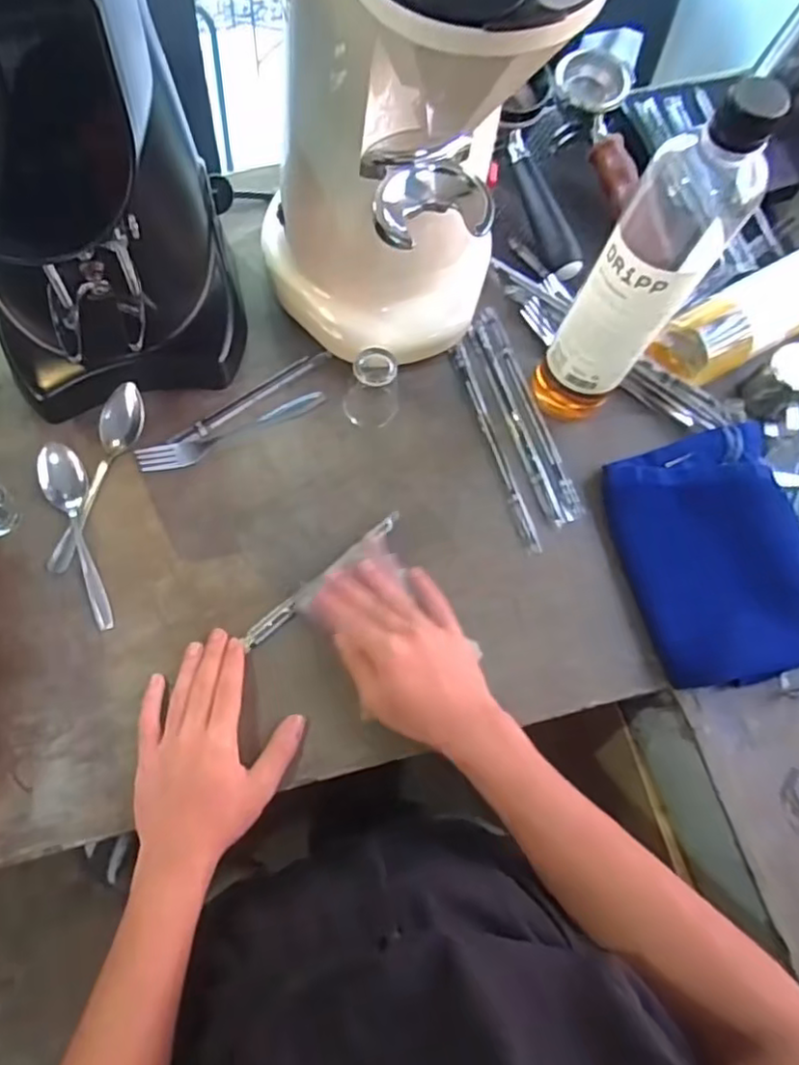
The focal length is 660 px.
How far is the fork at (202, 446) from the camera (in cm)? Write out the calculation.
Edges: (137, 464), (324, 401)
Actual size across the view ≈ 17.2 cm
Size in pixels = √((324 − 137)² + (464 − 401)²) = 197 px
Distance = focal length × actual size / size in pixels = 660 × 17.2 / 197 = 57.6 cm
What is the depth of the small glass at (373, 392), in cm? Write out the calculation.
Edges: (370, 347), (370, 428)
Actual size across the view ≈ 6.9 cm
Size in pixels = 428 − 347 = 81 px
Distance = focal length × actual size / size in pixels = 660 × 6.9 / 81 = 56.2 cm
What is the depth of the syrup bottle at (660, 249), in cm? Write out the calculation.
Edges: (780, 80), (539, 407)
Actual size across the view ≈ 28.3 cm
Size in pixels = √((780 − 539)² + (407 − 80)²) = 406 px
Distance = focal length × actual size / size in pixels = 660 × 28.3 / 406 = 46.0 cm
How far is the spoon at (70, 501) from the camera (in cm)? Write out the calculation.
Edges: (64, 445), (99, 630)
Actual size across the view ≈ 15.5 cm
Size in pixels = √((99 − 64)² + (630 − 445)²) = 188 px
Distance = focal length × actual size / size in pixels = 660 × 15.5 / 188 = 54.4 cm
